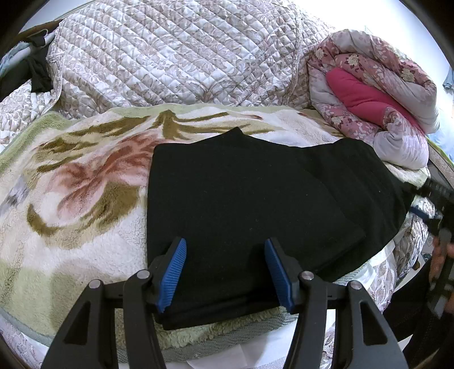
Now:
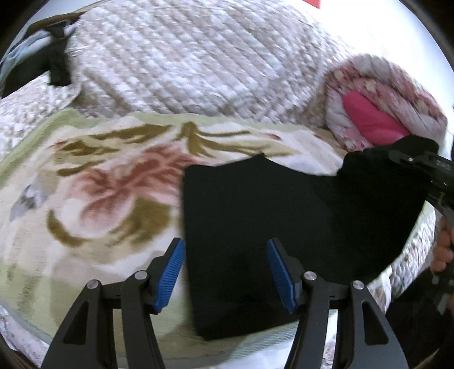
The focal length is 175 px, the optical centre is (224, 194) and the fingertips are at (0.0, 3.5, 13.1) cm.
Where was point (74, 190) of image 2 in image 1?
[53, 184]
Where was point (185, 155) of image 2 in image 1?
[160, 140]
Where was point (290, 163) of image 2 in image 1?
[271, 137]
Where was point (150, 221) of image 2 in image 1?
[117, 202]
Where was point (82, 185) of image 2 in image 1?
[61, 179]
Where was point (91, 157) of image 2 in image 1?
[70, 153]
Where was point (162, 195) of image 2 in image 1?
[132, 177]
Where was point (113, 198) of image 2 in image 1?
[87, 187]
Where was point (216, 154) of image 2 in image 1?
[193, 137]
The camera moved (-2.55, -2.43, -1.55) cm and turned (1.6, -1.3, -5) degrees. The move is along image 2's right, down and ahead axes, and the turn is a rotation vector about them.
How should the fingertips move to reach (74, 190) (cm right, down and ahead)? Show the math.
Match in image 1: (53, 184)
Lens distortion: too large to triangulate
Depth by eye ≈ 17.4 cm
Right of the camera ≈ -20.5 cm
Down from the camera ≈ -0.6 cm
Offset = (right, down, depth) − fingertips = (-20.5, -0.6, 17.4) − (0.0, 3.5, 13.1) = (-20.5, -4.1, 4.3) cm
Between the fingers? no
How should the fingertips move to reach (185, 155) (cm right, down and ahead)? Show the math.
Match in image 1: (160, 140)
Lens distortion: too large to triangulate
Depth by eye ≈ 28.0 cm
Right of the camera ≈ -6.4 cm
Down from the camera ≈ -6.6 cm
Offset = (right, down, depth) − fingertips = (-6.4, -6.6, 28.0) − (0.0, 3.5, 13.1) = (-6.4, -10.1, 14.9) cm
Between the fingers? no
